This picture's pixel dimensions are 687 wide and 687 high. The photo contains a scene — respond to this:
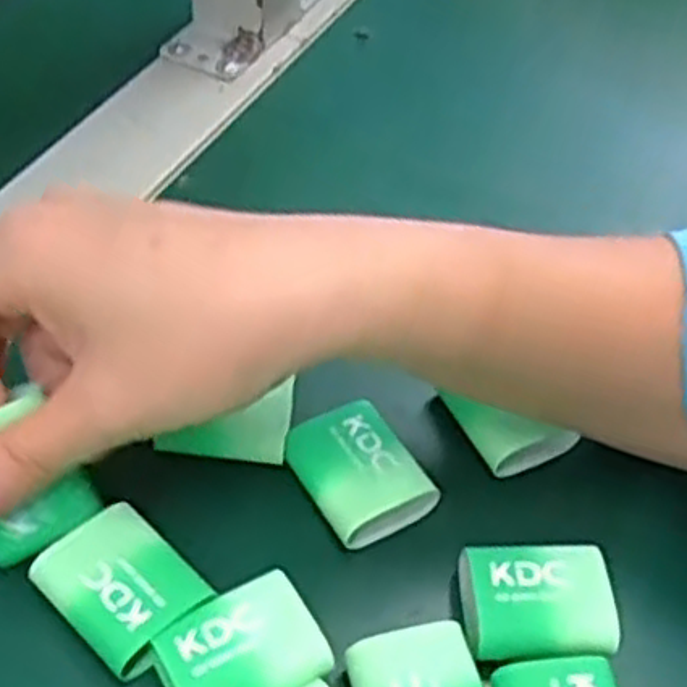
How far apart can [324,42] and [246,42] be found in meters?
0.044

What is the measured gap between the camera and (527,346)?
0.282 metres

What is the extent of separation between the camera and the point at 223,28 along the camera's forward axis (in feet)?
1.593

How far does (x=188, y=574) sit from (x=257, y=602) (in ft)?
0.075

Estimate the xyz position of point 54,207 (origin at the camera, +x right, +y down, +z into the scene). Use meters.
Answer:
(-0.075, -0.035, 0.268)

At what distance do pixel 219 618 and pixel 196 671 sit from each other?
1.6 centimetres

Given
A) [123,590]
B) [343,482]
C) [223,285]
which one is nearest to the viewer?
[223,285]

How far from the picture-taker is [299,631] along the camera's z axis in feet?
0.906

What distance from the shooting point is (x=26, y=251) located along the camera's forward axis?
26.0cm

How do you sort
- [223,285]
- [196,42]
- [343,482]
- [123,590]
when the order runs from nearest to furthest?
[223,285] < [123,590] < [343,482] < [196,42]

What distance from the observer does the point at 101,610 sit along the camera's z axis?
0.275m

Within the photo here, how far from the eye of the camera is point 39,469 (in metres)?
0.268

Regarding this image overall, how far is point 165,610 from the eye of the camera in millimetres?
275

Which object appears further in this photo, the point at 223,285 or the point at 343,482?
the point at 343,482

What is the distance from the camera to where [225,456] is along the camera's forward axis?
12.90 inches

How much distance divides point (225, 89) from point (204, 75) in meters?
0.013

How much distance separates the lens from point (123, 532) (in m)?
0.292

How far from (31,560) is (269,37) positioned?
0.291 meters

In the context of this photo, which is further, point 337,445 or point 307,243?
point 337,445

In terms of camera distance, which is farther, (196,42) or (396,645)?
(196,42)

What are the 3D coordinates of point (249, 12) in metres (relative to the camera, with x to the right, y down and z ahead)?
(-0.043, -0.151, 0.477)

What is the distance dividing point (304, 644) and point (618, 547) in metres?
0.113

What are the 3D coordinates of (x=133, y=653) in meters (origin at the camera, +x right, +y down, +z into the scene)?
(-0.056, 0.083, 0.269)
